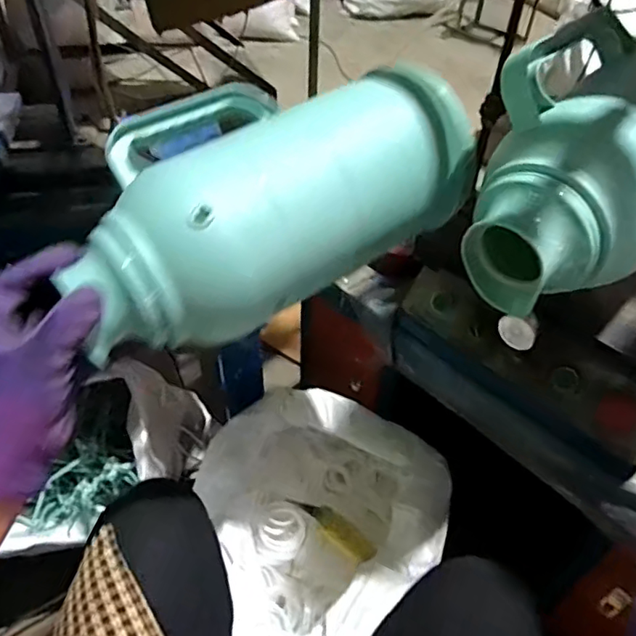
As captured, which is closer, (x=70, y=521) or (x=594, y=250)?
(x=594, y=250)

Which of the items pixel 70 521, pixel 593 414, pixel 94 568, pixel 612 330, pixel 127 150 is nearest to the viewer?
pixel 127 150

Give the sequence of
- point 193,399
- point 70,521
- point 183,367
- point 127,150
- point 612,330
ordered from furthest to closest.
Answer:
point 183,367
point 193,399
point 70,521
point 612,330
point 127,150

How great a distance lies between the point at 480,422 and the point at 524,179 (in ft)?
1.449

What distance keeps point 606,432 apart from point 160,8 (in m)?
0.765

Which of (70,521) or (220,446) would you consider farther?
(70,521)

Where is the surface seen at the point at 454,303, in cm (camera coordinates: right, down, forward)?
(18.2, -2.0, 73.7)

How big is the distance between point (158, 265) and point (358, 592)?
50.6 centimetres

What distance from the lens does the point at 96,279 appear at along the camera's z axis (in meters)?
0.386

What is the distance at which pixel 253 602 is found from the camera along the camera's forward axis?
2.147 feet

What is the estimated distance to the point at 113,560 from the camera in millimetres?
505

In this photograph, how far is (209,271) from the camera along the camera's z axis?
0.388 meters

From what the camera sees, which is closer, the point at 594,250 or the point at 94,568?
the point at 594,250

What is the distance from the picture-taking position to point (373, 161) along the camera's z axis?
443 mm

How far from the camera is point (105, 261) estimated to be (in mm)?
391

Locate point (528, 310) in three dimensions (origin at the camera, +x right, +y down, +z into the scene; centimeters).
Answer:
(15.6, -0.6, 41.1)

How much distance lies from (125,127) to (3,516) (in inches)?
11.95

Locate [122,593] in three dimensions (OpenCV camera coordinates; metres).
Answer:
(-0.171, 0.241, 0.485)

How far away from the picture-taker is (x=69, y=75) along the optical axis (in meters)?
0.936

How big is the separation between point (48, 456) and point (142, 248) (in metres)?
0.154

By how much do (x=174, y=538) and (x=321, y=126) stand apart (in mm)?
417

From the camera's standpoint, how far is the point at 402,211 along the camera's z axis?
465 millimetres

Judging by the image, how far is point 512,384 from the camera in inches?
28.01
